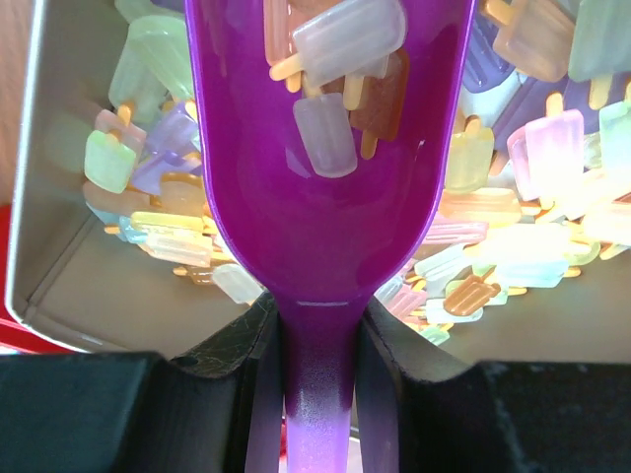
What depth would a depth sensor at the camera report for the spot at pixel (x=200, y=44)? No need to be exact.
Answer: 9 cm.
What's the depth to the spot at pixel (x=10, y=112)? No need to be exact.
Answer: 14 cm.
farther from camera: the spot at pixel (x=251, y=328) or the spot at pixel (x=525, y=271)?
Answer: The spot at pixel (x=525, y=271).
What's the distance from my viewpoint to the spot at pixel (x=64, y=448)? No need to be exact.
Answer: 3 cm.
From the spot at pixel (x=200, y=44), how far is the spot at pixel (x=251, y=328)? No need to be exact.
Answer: 7 cm.
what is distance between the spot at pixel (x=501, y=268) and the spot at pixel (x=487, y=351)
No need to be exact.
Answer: 4 cm.
